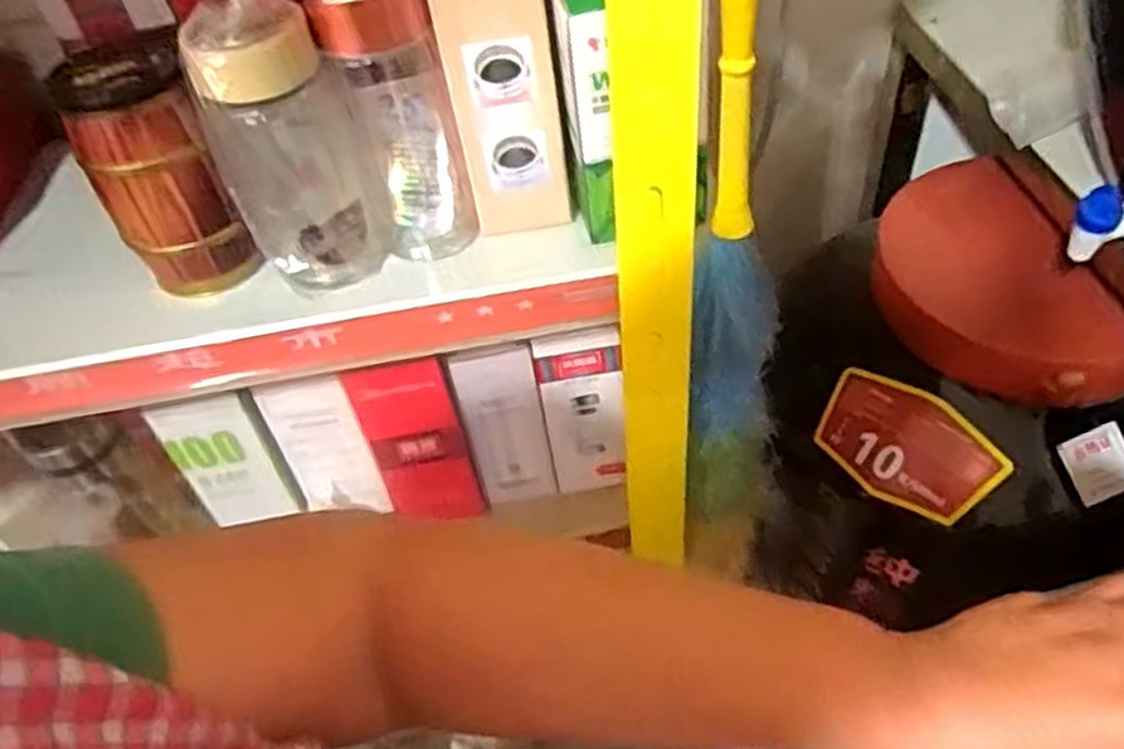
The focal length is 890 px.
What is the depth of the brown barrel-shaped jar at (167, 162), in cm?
53.9
